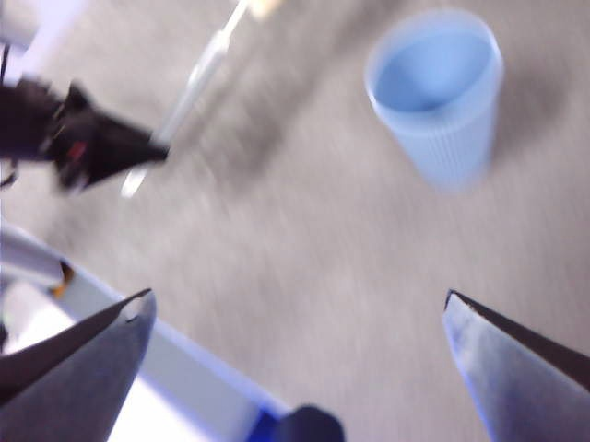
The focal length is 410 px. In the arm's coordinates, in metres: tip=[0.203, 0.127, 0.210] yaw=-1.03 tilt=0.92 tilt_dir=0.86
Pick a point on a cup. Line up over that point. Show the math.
Cup: pixel (439, 91)
Spot straight below the gripper: (408, 380)
Error right in the image ≈ 0.056 m
Error up in the image ≈ 0.196 m
Image right, in the arm's axes = (cos(yaw), sin(yaw)) = (cos(-1.03), sin(-1.03)) = (0.515, -0.857)
Image up, in the arm's axes = (-sin(yaw), cos(yaw)) = (0.857, 0.515)
Move = error right · image right + error up · image up = 0.056 · (0.515, -0.857) + 0.196 · (0.857, 0.515) = (0.197, 0.053) m
Goal = tip + move = (0.203, 0.127) + (0.197, 0.053) = (0.400, 0.180) m
Distance to move = √(0.197² + 0.053²) = 0.204 m
Lined up already (within 0.02 m)? 0.204 ≥ 0.02, so no
